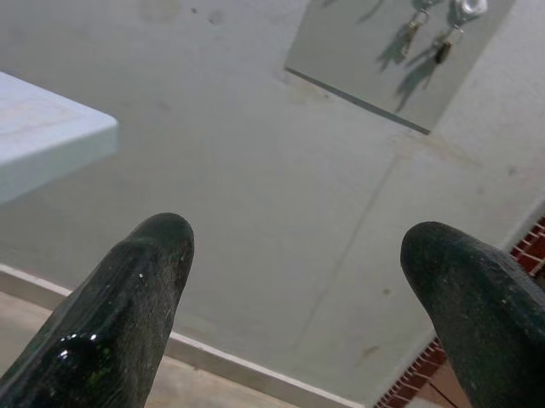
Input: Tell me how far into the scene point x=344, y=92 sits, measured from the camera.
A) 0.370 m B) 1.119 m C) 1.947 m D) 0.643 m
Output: D
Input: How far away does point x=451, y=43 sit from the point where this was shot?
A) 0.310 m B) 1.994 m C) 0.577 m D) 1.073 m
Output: C
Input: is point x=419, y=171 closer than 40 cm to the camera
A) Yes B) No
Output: B
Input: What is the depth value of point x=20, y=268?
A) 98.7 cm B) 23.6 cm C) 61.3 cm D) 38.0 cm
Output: A
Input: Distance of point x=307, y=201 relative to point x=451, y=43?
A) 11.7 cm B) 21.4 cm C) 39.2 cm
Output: C
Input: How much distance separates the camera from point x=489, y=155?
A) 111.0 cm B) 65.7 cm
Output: B
